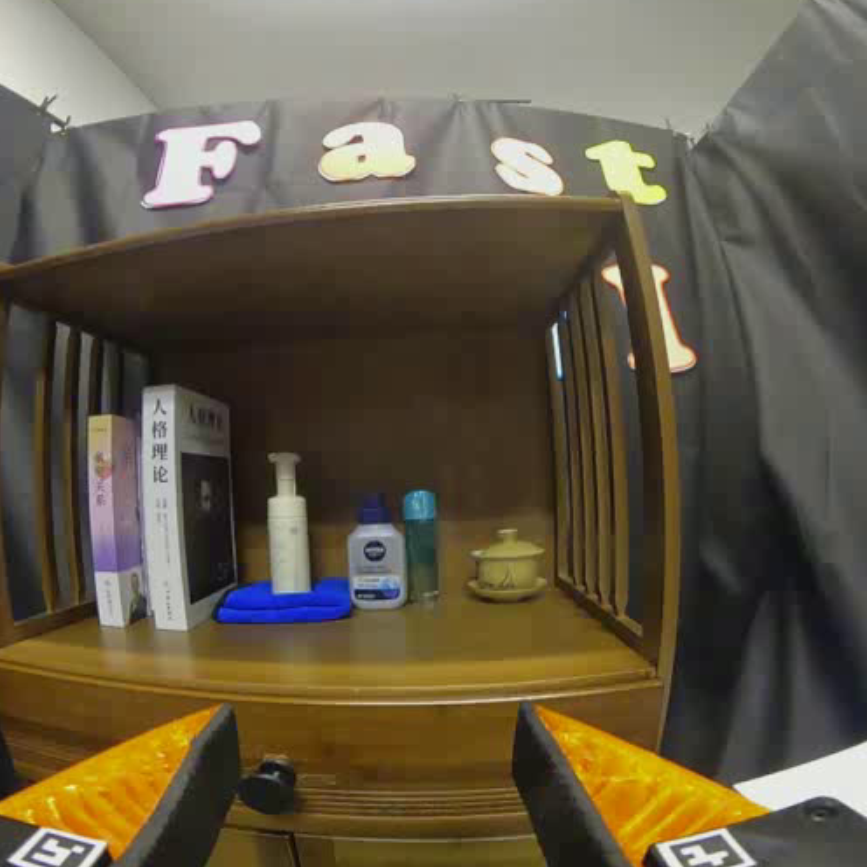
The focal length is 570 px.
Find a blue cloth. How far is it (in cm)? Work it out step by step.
Pixel: (257, 602)
Edges: (220, 604), (349, 598)
Span in the image = √((349 - 220)² + (604 - 598)²) = 129 px
Physical span ≈ 13.2 cm
Distance from the camera = focal length × physical span / span in the image = 570 × 13.2 / 129 = 58.3 cm
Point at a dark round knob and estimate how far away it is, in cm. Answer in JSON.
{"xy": [264, 790], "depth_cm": 31.9}
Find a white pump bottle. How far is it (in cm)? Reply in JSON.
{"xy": [287, 506], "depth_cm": 61.9}
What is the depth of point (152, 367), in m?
0.73
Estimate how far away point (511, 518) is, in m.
0.70
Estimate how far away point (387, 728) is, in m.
0.35
